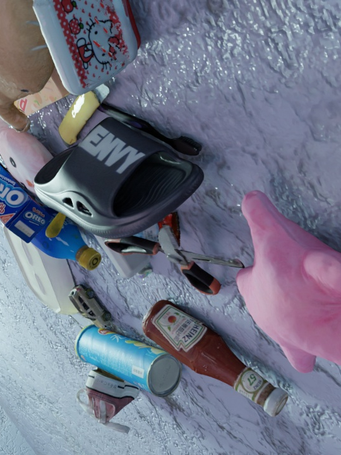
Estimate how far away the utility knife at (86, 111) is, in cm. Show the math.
Edge pixels: (103, 84), (64, 141)
True size across the view: about 7.9 cm
Size in pixels = sqrt((103 - 64)^2 + (141 - 84)^2) = 69 px
Focal length: about 580 px
Distance = focal length * true size / size in pixels = 580 * 7.9 / 69 = 66.4 cm
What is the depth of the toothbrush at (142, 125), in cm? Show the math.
Edge pixels: (97, 108), (200, 151)
True size across the view: about 11.6 cm
Size in pixels = sqrt((200 - 97)^2 + (151 - 108)^2) = 112 px
Distance = focal length * true size / size in pixels = 580 * 11.6 / 112 = 60.1 cm
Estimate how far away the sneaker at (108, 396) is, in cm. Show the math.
Edge pixels: (78, 402), (128, 427)
True size across the view: about 10.0 cm
Size in pixels = sqrt((128 - 78)^2 + (427 - 402)^2) = 56 px
Distance = focal length * true size / size in pixels = 580 * 10.0 / 56 = 103.6 cm
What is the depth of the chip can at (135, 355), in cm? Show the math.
Edge pixels: (76, 337), (179, 380)
True size across the view: about 18.7 cm
Size in pixels = sqrt((179 - 76)^2 + (380 - 337)^2) = 112 px
Distance = focal length * true size / size in pixels = 580 * 18.7 / 112 = 96.8 cm
